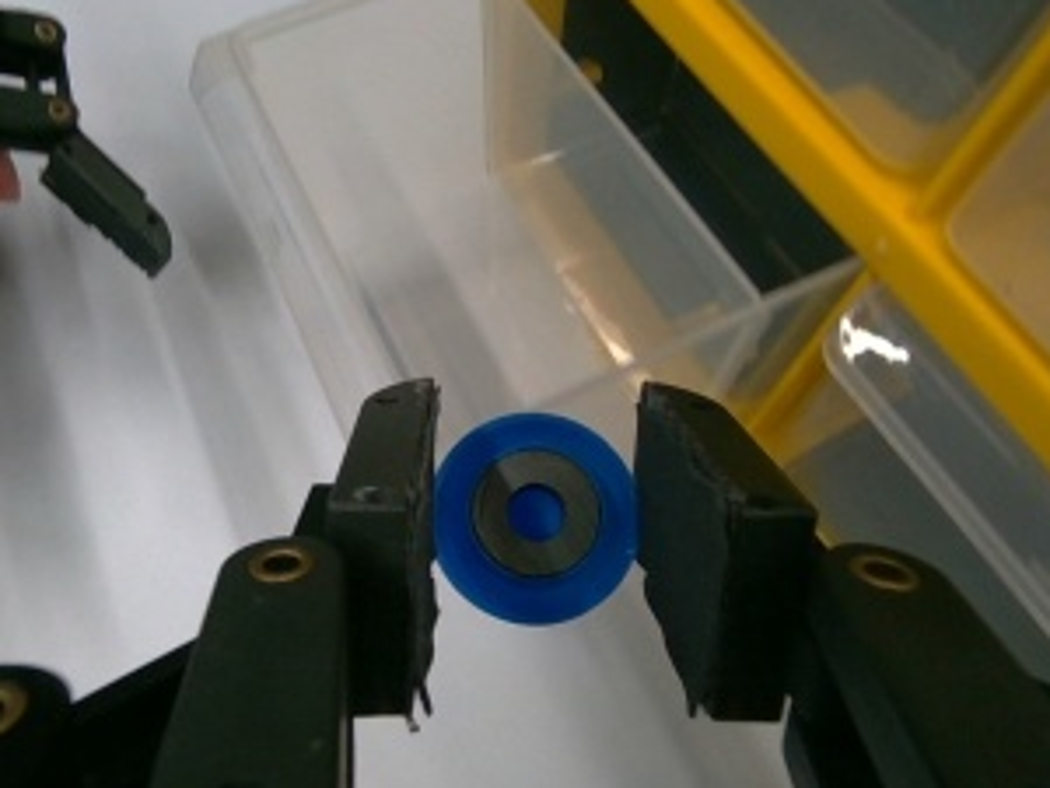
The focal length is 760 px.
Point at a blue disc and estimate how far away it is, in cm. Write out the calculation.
Pixel: (537, 499)
Opposite edges: (535, 415), (535, 621)
Apparent span = 621 − 415 = 206 px
Physical span ≈ 2.4 cm
Distance = focal length × physical span ÷ apparent span = 760 × 2.4 ÷ 206 = 8.9 cm
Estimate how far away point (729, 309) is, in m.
0.16
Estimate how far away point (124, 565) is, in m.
0.23
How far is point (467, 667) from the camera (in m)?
0.21
